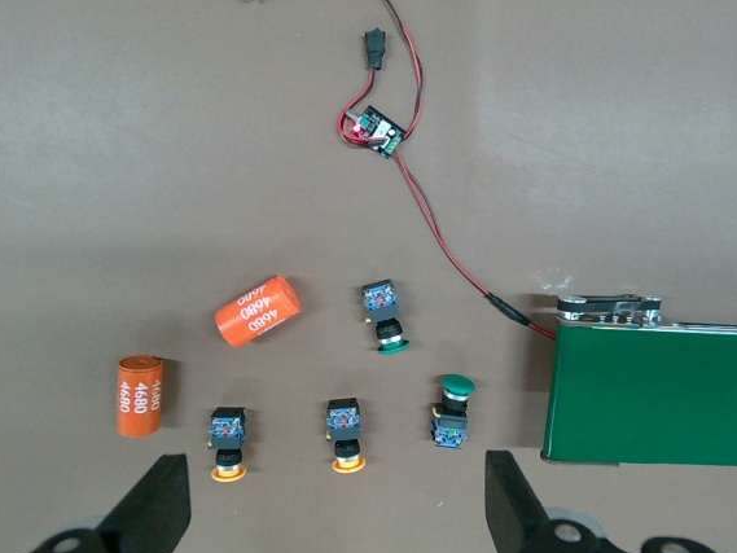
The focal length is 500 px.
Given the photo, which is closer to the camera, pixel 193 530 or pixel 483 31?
pixel 483 31

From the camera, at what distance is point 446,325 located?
579mm

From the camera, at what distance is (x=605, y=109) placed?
537 mm

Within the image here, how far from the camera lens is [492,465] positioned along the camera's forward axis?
0.14 m

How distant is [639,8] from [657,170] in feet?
0.56

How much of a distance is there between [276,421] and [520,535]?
51.6cm

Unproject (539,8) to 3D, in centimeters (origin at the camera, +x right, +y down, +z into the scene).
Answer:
(17.9, -28.0, 51.8)

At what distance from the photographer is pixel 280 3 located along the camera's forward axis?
20.18 inches

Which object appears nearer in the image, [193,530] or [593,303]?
[593,303]

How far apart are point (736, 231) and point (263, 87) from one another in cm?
55.1

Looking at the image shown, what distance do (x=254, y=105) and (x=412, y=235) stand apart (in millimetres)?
219

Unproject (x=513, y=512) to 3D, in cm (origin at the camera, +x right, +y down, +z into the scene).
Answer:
(3.4, 5.6, 11.8)

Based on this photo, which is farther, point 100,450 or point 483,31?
point 100,450

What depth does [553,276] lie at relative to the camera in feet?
1.87

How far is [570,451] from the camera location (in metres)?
0.53

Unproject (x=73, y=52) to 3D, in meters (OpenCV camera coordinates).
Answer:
(-0.307, -0.233, 0.517)

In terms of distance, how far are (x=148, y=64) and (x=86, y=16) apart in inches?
2.99

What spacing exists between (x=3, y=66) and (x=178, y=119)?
0.607ft

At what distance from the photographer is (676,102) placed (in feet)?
1.76

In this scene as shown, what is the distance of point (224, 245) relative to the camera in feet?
1.83

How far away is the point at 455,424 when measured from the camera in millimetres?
567
